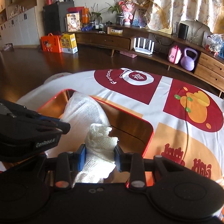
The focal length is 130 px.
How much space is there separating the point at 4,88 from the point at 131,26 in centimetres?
184.8

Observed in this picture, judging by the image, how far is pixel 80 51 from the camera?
1.853 metres

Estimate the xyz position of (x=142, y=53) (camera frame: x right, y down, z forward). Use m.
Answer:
(0.402, -0.751, 1.506)

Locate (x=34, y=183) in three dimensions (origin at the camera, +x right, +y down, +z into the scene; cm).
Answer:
(-3.7, 3.5, 4.7)

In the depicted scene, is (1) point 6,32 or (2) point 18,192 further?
(1) point 6,32

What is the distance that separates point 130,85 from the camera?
1.212ft

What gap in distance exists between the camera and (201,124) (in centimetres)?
27.8

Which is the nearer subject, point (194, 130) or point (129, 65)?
point (194, 130)

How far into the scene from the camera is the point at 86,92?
1.093 ft

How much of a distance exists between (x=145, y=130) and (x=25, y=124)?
16.8cm

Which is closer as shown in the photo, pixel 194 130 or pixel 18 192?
pixel 18 192

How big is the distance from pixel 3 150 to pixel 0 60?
3.490 m

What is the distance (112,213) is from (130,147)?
7.56 inches

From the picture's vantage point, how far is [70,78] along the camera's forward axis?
38.6 cm

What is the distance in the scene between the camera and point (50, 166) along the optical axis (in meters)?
0.079

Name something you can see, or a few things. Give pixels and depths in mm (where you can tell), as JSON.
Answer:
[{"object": "bunched cream knitted cloth", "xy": [100, 139], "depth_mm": 134}, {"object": "tin", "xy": [150, 136], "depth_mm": 183}, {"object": "mesh cloth", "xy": [84, 110]}]

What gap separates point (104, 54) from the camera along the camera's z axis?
1745 mm

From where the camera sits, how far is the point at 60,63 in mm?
1570
